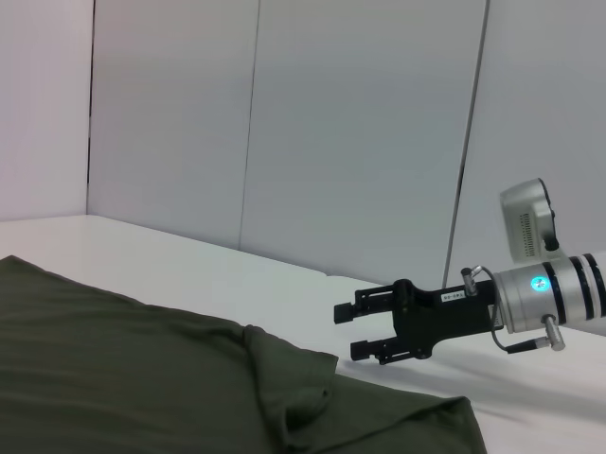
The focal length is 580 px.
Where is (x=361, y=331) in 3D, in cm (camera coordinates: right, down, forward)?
(7.6, 12.0, 68.5)

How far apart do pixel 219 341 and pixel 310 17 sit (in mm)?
570

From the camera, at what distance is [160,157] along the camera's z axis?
110.1 cm

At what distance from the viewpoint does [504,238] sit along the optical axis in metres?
0.813

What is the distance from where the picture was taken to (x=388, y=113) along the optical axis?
875 millimetres

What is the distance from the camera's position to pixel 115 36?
1116mm

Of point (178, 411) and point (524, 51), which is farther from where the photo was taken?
point (524, 51)

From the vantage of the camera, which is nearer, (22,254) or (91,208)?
(22,254)

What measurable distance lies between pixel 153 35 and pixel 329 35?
0.360 metres

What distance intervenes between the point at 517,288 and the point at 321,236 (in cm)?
47.6

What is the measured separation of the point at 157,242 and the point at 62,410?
1.999ft

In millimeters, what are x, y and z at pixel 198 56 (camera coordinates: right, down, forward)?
(-175, -311, 1032)

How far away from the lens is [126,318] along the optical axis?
0.643m

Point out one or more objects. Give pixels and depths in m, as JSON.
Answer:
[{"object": "shirt", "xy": [142, 378], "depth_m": 0.503}]

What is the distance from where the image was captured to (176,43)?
3.450ft

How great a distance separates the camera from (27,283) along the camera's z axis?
2.374ft

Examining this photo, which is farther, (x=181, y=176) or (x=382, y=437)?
(x=181, y=176)

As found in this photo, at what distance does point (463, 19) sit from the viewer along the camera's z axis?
81.1 cm
